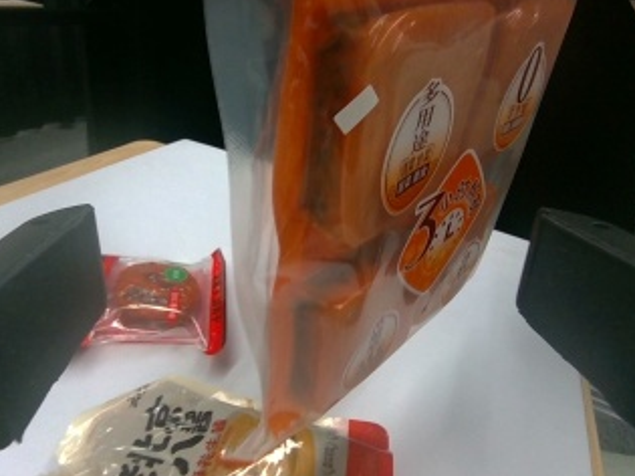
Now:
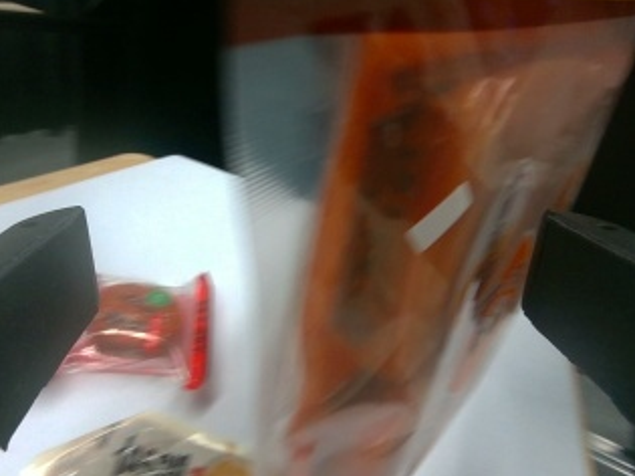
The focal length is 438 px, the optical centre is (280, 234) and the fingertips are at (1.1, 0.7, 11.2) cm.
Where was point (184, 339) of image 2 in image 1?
[202, 311]
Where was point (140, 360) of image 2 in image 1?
[162, 330]
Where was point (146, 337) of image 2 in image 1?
[166, 310]
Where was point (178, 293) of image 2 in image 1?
[194, 269]
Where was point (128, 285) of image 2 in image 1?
[146, 264]
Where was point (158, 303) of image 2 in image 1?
[176, 279]
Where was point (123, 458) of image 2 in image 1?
[154, 415]
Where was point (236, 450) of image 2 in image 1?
[253, 405]
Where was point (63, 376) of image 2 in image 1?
[93, 347]
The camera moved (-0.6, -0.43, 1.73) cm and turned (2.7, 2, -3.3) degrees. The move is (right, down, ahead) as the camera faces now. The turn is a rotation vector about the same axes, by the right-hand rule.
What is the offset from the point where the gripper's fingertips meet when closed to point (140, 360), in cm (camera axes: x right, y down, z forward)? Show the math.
Same point in image 1: (162, 330)
Lens distortion: small
Without the rotation = (162, 330) rotated by (-2.7, -2, 3.3) degrees = (138, 345)
Disparity in y = 345 - 360 = -15 px
Pixels from centre = 345 - 234 = 111 px
Depth = (focal length * move down - pixels from centre * move ahead) / disparity = (438 * (-0.43) - 111 * 1.73) / (-15) = (-188.34 - 192.03) / (-15) = -380.37 / (-15) = 25.4 cm
Right of the camera = (x - centre x) * depth / focal length = (140 - 280) * 25.4 / 438 = -8.1 cm
Down from the camera = (y - centre y) * depth / focal length = (360 - 234) * 25.4 / 438 = 7.3 cm
From the fingertips = (right, down, depth) - fingertips = (-8.1, 7.3, 25.4) - (1.1, 0.7, 11.2) = (-9.2, 6.6, 14.2) cm
Between the fingers? no
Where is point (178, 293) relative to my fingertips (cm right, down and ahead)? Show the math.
Same point in image 1: (194, 269)
Lens distortion: small
Without the rotation = (194, 269) rotated by (-2.7, -2, 3.3) degrees = (175, 285)
Disparity in y = 285 - 293 = -8 px, too small to triangulate
Depth by eye ~ 31.1 cm
Right of the camera = (x - centre x) * depth / focal length = (178 - 280) * 31.1 / 438 = -7.2 cm
Down from the camera = (y - centre y) * depth / focal length = (293 - 234) * 31.1 / 438 = 4.2 cm
From the fingertips = (right, down, depth) - fingertips = (-7.2, 4.2, 31.1) - (1.1, 0.7, 11.2) = (-8.3, 3.5, 19.9) cm
Between the fingers? no
